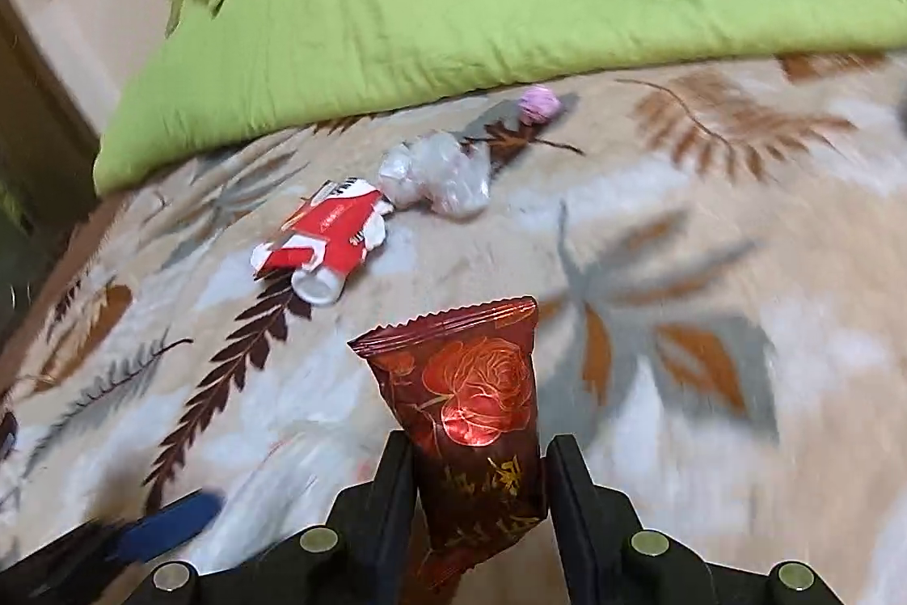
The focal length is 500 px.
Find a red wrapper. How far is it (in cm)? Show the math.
Pixel: (453, 374)
Endpoints: (439, 313), (512, 543)
Size in pixels = √((512 − 439)² + (543 − 313)²) = 241 px
Actual size ≈ 6.0 cm
Depth = focal length × actual size ÷ size in pixels = 500 × 6.0 ÷ 241 = 12.4 cm
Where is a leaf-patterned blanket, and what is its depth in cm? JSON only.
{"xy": [834, 294], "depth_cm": 18.2}
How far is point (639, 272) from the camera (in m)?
0.228
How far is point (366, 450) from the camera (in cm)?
21.0
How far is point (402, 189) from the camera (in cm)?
29.7
